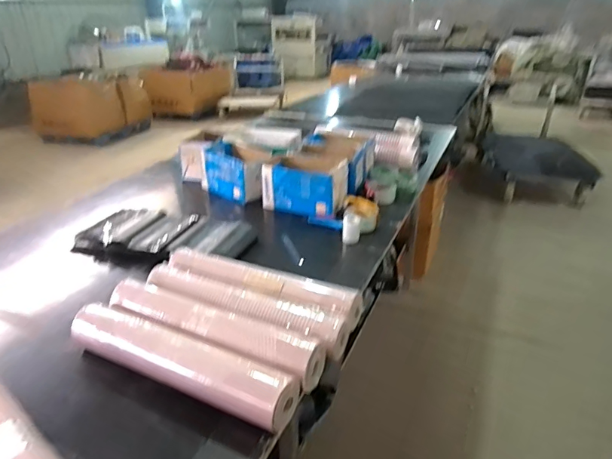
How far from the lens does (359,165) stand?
1797 millimetres

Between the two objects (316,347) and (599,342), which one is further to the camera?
(599,342)

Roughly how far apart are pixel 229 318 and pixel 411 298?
2.045 meters

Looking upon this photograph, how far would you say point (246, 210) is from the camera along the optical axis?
68.58 inches

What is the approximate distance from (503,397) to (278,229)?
1.435 metres

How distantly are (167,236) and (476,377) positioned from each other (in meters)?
1.765

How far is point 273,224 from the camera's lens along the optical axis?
171.5 centimetres

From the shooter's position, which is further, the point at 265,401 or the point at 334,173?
the point at 334,173

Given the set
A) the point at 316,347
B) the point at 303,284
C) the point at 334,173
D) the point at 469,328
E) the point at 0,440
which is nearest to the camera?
the point at 0,440

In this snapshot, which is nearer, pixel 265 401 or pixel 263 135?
pixel 265 401

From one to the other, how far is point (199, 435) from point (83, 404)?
25.1 centimetres

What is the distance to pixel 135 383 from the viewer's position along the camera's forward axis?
2.924 feet

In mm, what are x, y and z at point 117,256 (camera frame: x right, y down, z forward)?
(-581, 82, 1368)

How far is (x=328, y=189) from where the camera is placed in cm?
156.8

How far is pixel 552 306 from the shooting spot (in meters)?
2.513

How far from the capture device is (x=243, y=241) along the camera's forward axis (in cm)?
135.6

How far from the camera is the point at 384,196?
1644mm

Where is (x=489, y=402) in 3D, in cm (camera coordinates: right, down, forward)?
(80.1, 75.2, 194.0)

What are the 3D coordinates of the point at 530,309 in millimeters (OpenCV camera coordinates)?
(1277, 453, 2532)

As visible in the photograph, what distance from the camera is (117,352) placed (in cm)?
89.4

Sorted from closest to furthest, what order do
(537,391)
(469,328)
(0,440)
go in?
(0,440)
(537,391)
(469,328)

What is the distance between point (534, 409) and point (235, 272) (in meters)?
1.740

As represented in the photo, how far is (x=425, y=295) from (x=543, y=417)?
939 mm
